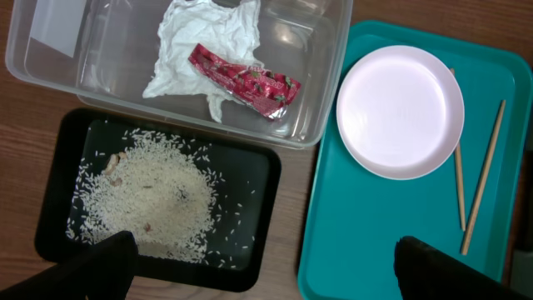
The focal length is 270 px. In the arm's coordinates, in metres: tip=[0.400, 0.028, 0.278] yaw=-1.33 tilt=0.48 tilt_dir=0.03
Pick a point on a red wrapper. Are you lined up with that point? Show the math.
Red wrapper: at (267, 90)
Going straight down, the gripper lands at: (245, 177)
Error right in the picture ≈ 0.026 m
Error up in the picture ≈ 0.113 m
Picture right, in the arm's axes = (cos(yaw), sin(yaw)) = (cos(-1.33), sin(-1.33)) = (0.238, -0.971)
Picture up, in the arm's axes = (-sin(yaw), cos(yaw)) = (0.971, 0.238)
Move = error right × picture right + error up × picture up = 0.026 × (0.238, -0.971) + 0.113 × (0.971, 0.238) = (0.116, 0.002) m
Target = tip + move = (0.400, 0.028) + (0.116, 0.002) = (0.516, 0.030) m
Distance to move = √(0.116² + 0.002²) = 0.116 m
Lined up (within 0.02 m)? 0.116 ≥ 0.02, so no
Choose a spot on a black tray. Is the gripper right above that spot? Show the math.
Black tray: at (248, 162)
Going straight down, the gripper lands at: (245, 177)
Error right in the picture ≈ 0.004 m
Error up in the picture ≈ 0.022 m
Picture right, in the arm's axes = (cos(yaw), sin(yaw)) = (cos(-1.33), sin(-1.33)) = (0.238, -0.971)
Picture up, in the arm's axes = (-sin(yaw), cos(yaw)) = (0.971, 0.238)
Move = error right × picture right + error up × picture up = 0.004 × (0.238, -0.971) + 0.022 × (0.971, 0.238) = (0.022, 0.001) m
Target = tip + move = (0.400, 0.028) + (0.022, 0.001) = (0.422, 0.029) m
Distance to move = √(0.022² + 0.001²) = 0.022 m
Lined up (within 0.02 m)? 0.022 ≥ 0.02, so no
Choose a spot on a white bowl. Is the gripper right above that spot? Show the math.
White bowl: at (400, 105)
Going straight down, the gripper lands at: (245, 177)
Error right in the picture ≈ 0.224 m
Error up in the picture ≈ 0.106 m
Picture right, in the arm's axes = (cos(yaw), sin(yaw)) = (cos(-1.33), sin(-1.33)) = (0.238, -0.971)
Picture up, in the arm's axes = (-sin(yaw), cos(yaw)) = (0.971, 0.238)
Move = error right × picture right + error up × picture up = 0.224 × (0.238, -0.971) + 0.106 × (0.971, 0.238) = (0.156, -0.192) m
Target = tip + move = (0.400, 0.028) + (0.156, -0.192) = (0.556, -0.164) m
Distance to move = √(0.156² + (-0.192)²) = 0.247 m
Lined up (within 0.02 m)? 0.247 ≥ 0.02, so no
